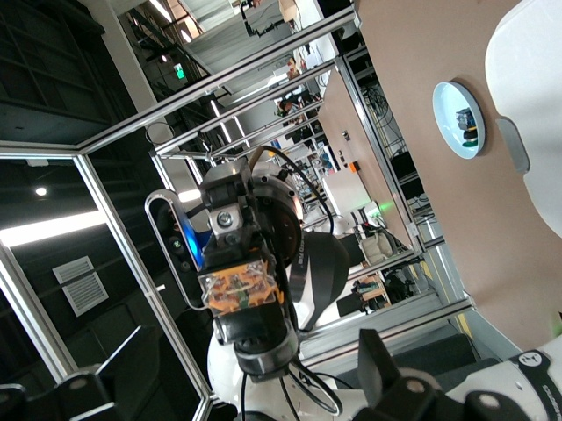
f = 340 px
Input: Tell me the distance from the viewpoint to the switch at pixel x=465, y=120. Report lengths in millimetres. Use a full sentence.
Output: The z-distance from the camera to the switch at pixel x=465, y=120 is 717 mm.
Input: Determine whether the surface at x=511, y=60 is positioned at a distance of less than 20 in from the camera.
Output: Yes
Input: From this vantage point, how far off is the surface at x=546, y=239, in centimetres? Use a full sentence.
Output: The surface at x=546, y=239 lies at roughly 65.7 cm from the camera.
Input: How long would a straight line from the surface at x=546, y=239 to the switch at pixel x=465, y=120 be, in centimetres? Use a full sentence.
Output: The direct distance between the surface at x=546, y=239 and the switch at pixel x=465, y=120 works out to 28.6 cm.
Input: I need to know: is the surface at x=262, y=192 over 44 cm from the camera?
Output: No
